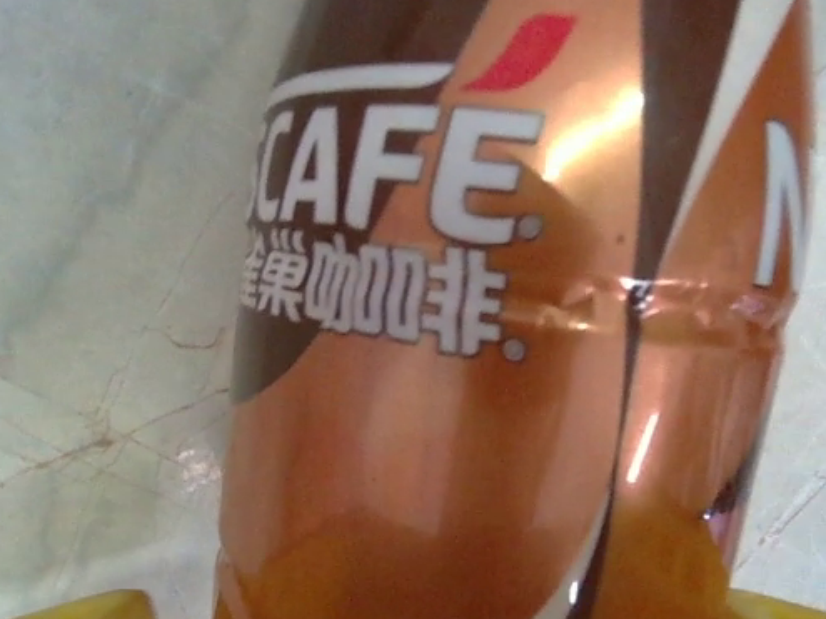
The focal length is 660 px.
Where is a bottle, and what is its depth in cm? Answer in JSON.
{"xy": [528, 212], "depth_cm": 4.7}
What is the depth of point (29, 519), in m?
0.098
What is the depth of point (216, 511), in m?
0.106
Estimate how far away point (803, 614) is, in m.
0.080
